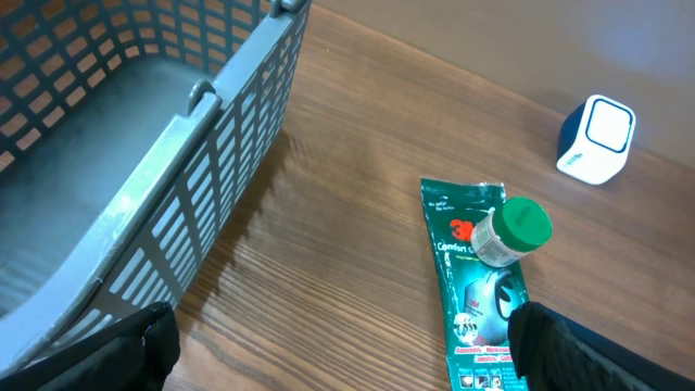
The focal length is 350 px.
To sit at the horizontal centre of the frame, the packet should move left.
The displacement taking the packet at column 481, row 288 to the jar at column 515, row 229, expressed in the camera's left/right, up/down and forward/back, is 1 inch right, 3 inches up and 1 inch back.
